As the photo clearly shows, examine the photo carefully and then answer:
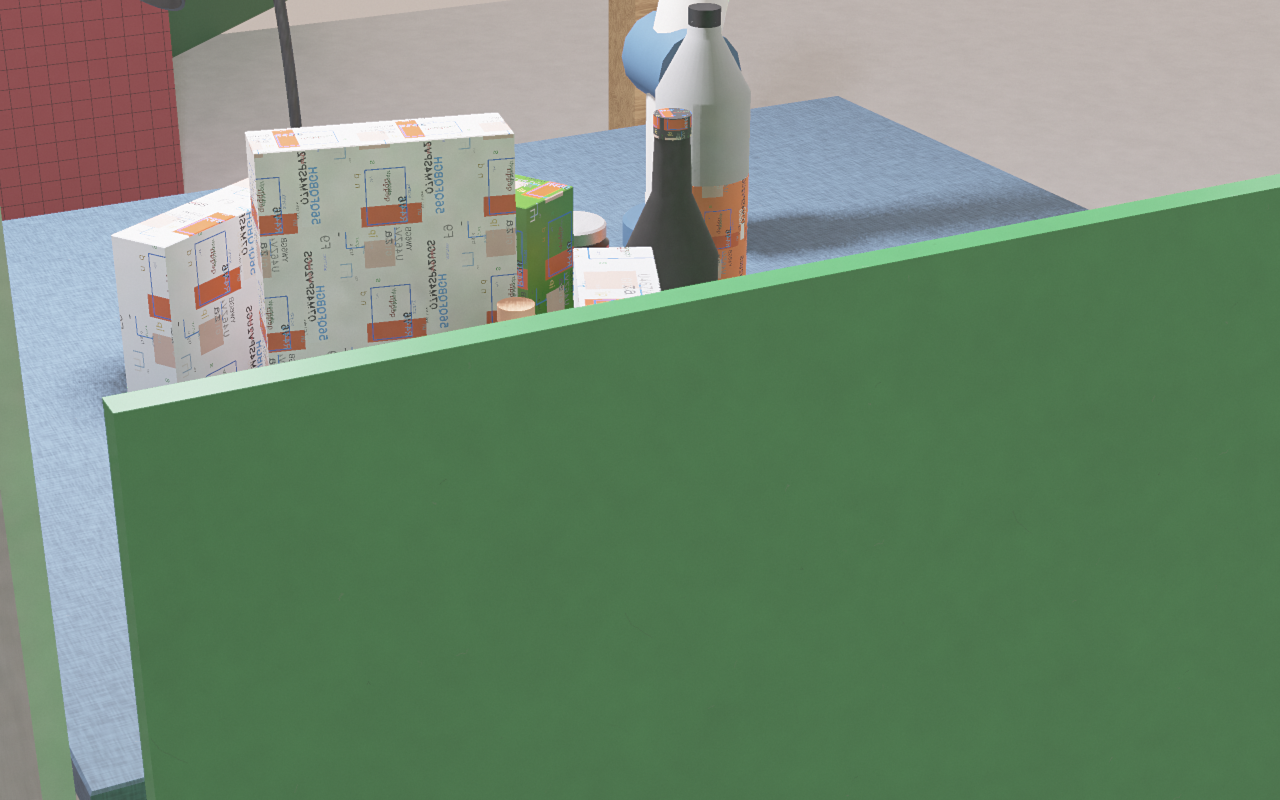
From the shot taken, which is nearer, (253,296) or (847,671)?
(847,671)

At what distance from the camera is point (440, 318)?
167.2 centimetres

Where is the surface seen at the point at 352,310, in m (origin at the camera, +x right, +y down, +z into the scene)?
(-0.229, -0.071, 1.648)

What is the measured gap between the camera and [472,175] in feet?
5.35

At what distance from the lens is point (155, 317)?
1.68 metres

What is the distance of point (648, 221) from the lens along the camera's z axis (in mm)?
1620

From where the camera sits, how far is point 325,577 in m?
1.05

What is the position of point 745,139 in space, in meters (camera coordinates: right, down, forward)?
(0.097, -0.240, 1.904)

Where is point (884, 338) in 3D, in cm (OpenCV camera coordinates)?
(13.8, -3.5, 116.7)

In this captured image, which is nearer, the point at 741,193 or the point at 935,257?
the point at 935,257

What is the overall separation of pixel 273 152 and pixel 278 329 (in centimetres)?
14.5

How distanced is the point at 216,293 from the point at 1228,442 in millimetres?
829

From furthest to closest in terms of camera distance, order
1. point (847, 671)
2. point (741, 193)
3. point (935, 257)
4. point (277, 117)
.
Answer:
point (277, 117)
point (741, 193)
point (847, 671)
point (935, 257)

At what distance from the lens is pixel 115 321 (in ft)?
6.57

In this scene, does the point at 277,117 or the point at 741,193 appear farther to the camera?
the point at 277,117

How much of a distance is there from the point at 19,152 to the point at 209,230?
9.989ft

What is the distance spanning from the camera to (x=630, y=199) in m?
2.34

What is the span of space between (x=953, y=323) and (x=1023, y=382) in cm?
7.3

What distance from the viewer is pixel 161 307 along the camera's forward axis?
5.481 feet

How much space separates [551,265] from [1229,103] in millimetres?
4156

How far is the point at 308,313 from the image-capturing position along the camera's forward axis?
1639mm

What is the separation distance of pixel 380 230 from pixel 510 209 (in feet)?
0.34

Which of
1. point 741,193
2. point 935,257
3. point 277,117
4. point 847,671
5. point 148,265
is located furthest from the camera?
point 277,117
